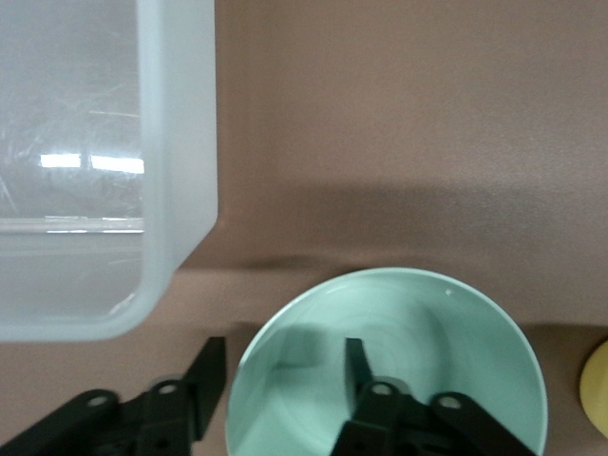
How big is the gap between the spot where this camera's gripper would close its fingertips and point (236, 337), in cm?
2.8

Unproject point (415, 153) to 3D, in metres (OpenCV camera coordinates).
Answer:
(0.050, -0.036, 0.170)

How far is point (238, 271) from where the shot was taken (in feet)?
0.561

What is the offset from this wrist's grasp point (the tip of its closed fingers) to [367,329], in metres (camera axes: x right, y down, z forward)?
(0.039, -0.016, 0.010)

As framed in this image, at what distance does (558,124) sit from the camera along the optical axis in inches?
6.75

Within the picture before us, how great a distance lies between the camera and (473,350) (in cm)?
16.4

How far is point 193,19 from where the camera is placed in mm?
106

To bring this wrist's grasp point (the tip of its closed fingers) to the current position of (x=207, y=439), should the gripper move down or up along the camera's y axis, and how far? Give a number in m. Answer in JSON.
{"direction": "down", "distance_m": 0.039}

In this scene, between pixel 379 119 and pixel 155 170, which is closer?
pixel 155 170

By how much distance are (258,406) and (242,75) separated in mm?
147

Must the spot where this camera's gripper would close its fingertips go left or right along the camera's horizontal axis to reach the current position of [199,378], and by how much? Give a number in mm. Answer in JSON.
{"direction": "left", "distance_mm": 26}

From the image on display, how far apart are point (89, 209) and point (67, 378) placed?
81 millimetres

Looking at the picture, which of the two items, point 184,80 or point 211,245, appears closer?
point 184,80

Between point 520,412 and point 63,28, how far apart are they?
0.815ft

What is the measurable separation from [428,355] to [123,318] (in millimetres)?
149

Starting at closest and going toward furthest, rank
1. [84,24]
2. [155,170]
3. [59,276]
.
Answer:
[155,170] < [59,276] < [84,24]

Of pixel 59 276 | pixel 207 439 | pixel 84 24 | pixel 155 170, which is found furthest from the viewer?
pixel 207 439

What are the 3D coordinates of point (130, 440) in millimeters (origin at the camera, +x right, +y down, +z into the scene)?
(-50, 59, 104)

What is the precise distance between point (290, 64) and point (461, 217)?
0.347ft

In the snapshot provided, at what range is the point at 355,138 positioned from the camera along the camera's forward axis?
0.168m

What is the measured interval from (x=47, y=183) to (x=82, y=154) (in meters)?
0.020

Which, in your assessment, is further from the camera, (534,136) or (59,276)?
(534,136)

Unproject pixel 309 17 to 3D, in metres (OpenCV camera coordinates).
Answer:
(0.001, -0.095, 0.162)

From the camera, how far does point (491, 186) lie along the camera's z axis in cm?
17.3

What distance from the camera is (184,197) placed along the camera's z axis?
0.091 metres

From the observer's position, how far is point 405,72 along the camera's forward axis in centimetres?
16.6

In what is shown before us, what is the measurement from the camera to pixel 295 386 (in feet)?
0.574
